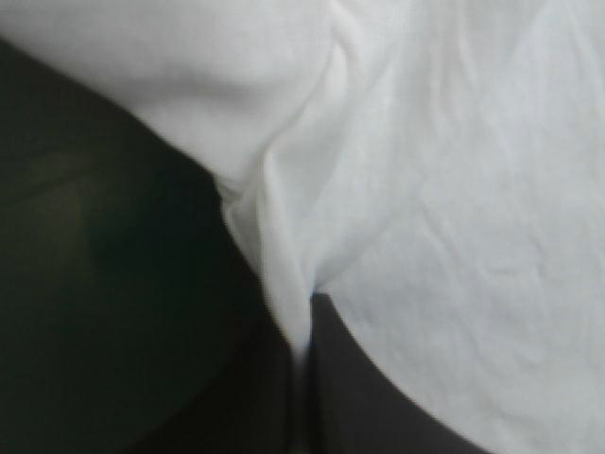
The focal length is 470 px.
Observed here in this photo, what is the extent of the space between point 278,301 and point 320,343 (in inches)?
0.82

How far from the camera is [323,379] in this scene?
0.257 ft

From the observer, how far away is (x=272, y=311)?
0.104 meters

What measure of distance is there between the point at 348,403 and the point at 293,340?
0.027 m

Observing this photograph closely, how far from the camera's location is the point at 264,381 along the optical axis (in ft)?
0.253

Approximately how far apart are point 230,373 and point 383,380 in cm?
2.6

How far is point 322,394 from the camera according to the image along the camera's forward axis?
0.242ft

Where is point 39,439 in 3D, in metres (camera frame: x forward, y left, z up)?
(0.122, 0.067, -0.061)

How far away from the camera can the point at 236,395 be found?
7.3cm

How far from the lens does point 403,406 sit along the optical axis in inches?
2.76

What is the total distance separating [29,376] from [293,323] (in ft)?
0.230

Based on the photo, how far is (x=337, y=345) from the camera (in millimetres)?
90

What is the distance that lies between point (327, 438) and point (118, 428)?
86mm

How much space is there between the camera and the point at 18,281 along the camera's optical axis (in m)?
0.112

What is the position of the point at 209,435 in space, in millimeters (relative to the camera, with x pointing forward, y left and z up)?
(62, 12, -30)

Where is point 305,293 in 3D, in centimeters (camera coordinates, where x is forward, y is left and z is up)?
(11.4, -0.2, -2.2)

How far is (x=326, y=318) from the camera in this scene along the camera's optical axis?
0.329 feet
